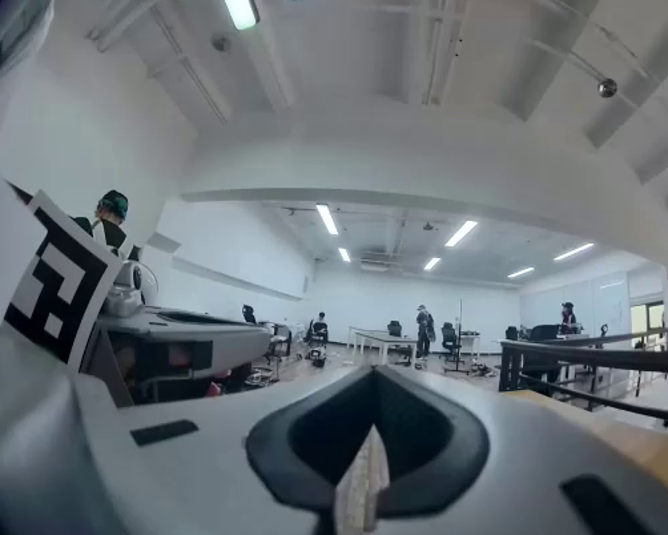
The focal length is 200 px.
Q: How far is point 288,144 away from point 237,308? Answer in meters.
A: 3.09
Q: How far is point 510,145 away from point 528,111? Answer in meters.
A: 0.64
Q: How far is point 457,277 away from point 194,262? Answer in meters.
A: 6.13
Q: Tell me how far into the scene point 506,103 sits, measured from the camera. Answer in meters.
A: 1.43
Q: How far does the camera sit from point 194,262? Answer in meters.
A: 2.78
